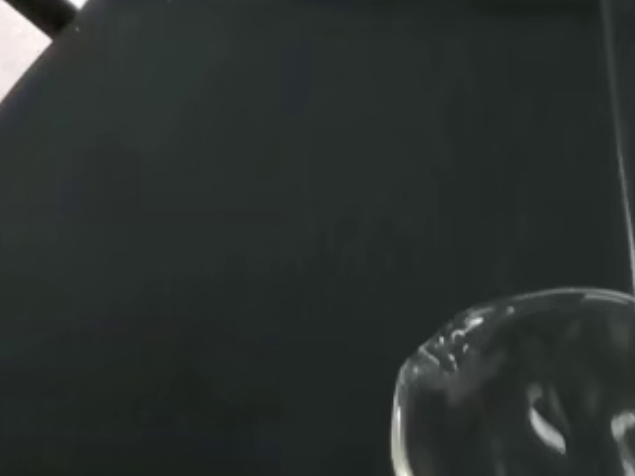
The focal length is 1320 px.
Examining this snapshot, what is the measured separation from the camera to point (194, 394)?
0.436 metres

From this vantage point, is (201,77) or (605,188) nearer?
(605,188)

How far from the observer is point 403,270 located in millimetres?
446

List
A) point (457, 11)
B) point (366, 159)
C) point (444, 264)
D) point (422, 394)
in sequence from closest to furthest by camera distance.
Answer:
1. point (422, 394)
2. point (444, 264)
3. point (366, 159)
4. point (457, 11)

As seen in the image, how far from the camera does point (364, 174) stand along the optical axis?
0.488 m

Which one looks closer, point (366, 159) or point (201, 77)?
point (366, 159)

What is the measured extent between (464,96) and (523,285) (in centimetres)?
10.4

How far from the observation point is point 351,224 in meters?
0.470

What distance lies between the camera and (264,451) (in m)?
0.409

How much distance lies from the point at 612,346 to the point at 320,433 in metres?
0.143

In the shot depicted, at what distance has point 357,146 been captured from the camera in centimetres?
50.0

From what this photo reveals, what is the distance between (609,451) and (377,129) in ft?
0.749

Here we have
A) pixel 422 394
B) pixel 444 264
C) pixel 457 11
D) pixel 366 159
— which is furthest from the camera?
pixel 457 11

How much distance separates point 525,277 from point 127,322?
0.141m

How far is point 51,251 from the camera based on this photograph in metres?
0.511

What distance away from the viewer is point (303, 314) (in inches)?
17.55

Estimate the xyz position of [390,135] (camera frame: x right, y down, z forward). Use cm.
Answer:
(2.7, -3.9, 49.9)

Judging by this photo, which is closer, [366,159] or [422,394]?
[422,394]

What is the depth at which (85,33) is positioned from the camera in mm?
613

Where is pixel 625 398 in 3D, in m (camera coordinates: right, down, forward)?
(0.068, 0.036, 0.289)

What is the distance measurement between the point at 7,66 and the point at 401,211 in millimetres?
1733

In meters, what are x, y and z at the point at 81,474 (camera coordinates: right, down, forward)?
(-0.074, 0.075, 0.425)

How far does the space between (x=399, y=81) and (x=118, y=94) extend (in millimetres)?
126
